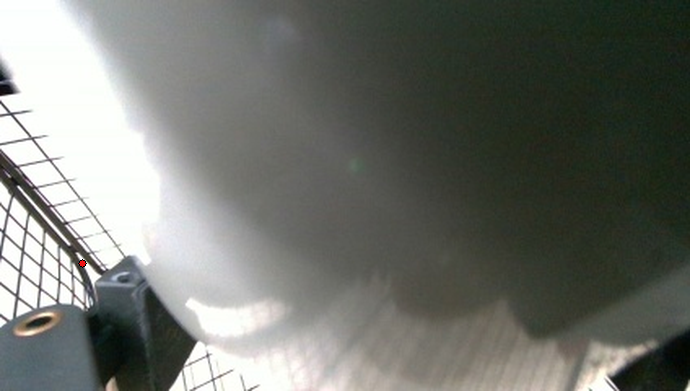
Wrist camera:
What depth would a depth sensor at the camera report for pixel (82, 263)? ~19.9 cm
